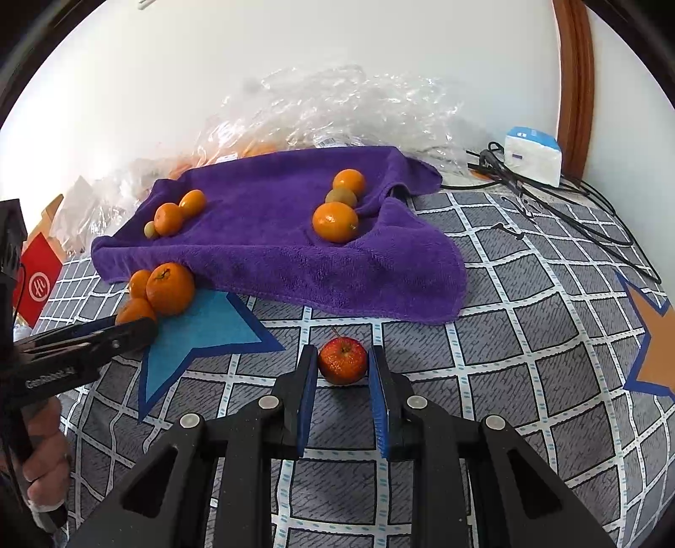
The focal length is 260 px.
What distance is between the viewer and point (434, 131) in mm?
321

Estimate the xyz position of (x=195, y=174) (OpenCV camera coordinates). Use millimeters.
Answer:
(-236, -181, 340)

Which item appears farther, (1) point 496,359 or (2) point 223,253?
(2) point 223,253

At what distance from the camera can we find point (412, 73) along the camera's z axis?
0.318m

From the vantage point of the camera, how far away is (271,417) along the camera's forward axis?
7.1 cm

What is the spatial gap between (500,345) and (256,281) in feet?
0.514

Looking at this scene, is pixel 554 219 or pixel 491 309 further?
pixel 554 219

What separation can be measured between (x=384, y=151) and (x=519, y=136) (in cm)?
20.4

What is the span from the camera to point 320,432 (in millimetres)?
110

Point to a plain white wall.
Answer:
[253, 55]

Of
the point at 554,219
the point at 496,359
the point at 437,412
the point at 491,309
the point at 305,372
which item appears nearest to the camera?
the point at 437,412

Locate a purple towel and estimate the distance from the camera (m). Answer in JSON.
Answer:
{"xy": [270, 252], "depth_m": 0.151}

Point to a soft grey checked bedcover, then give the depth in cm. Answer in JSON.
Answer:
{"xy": [527, 345], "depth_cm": 11.9}

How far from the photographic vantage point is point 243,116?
1.155ft

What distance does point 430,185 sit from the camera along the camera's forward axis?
0.260 metres

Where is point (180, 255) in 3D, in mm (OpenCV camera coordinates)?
(-124, -24, 172)

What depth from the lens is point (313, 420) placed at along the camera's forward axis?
0.376ft

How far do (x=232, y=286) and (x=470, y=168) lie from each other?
1.063 ft

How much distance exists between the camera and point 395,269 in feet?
0.449

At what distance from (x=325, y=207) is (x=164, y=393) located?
0.176 metres
